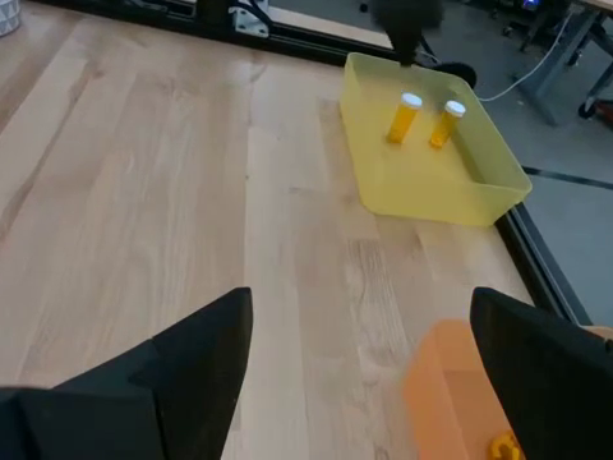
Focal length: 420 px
**Is moving up or moving down in the wrist cam view what aims the gripper at the orange bin at column 470, row 403?**
Nudge it down.

**Test item: indicate whether the orange bin at column 470, row 403 is located left or right of the gripper.**
Right, judging by the image.

**Give me the fingertip distance to the yellow bin at column 414, row 193. Measure in m.**
About 0.344 m straight-line.

